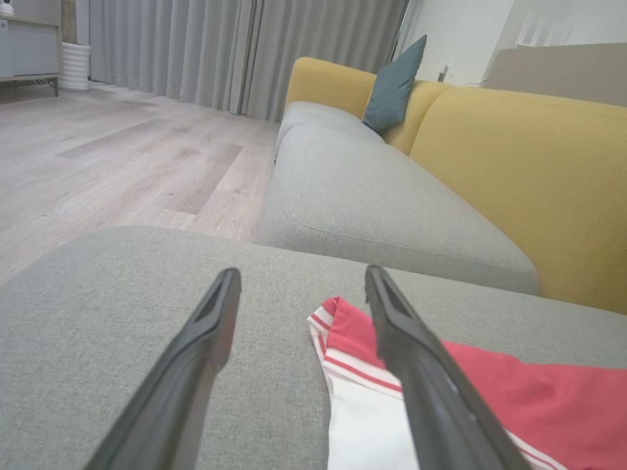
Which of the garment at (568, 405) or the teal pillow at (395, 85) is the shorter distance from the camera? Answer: Going with the garment.
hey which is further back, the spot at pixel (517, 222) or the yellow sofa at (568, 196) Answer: It would be the spot at pixel (517, 222).
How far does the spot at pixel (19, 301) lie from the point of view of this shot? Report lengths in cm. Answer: 24.0 centimeters, roughly.
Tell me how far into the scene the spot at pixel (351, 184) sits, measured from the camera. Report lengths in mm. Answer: The depth is 729 millimeters.
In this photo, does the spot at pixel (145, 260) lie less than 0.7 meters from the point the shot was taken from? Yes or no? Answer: yes
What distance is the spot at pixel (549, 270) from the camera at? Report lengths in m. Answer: Roughly 0.676 meters.
